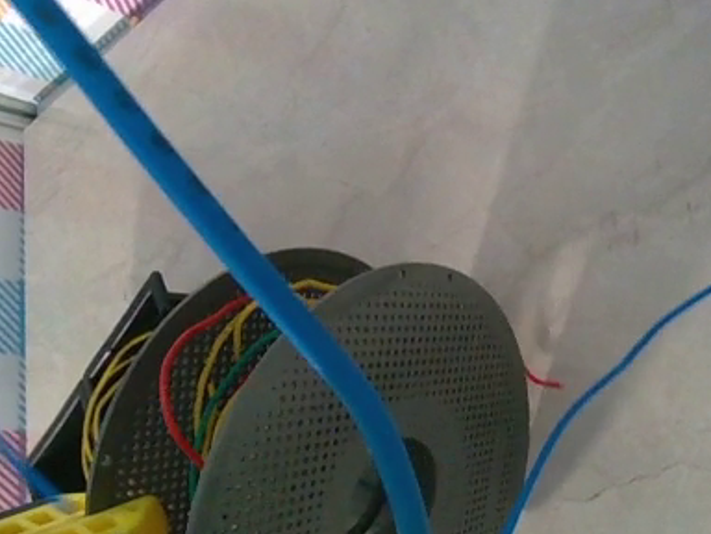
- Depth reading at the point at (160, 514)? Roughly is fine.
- Approximately 28 centimeters.
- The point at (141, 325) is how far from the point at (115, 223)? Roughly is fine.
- Approximately 22 centimeters.
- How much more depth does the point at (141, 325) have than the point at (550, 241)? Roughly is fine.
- Approximately 15 centimeters.
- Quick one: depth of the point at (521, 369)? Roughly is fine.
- Approximately 31 centimeters.
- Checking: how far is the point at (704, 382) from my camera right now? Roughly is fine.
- Approximately 31 centimeters.
